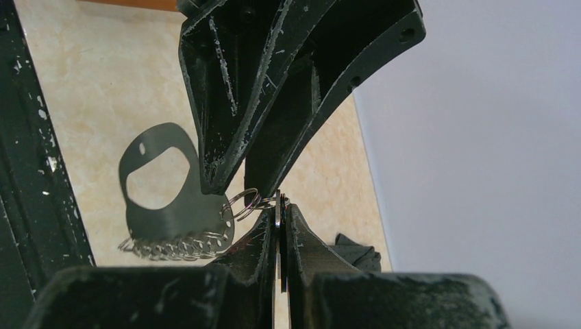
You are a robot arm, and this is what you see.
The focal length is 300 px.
the depth at the spot at (103, 83)? (in mm) Number only. Answer: 407
the depth at the spot at (437, 51)? (in mm) Number only. Answer: 719
the depth at the spot at (386, 197)? (in mm) Number only. Answer: 899
the depth at the spot at (92, 185)? (in mm) Number only. Answer: 383
the depth at the spot at (525, 203)? (in mm) Number only. Answer: 667
the depth at the spot at (362, 75)? (in mm) Number only. Answer: 149
How far is the spot at (391, 210) from me, looking through this camera? (in mm) Number only. Answer: 895
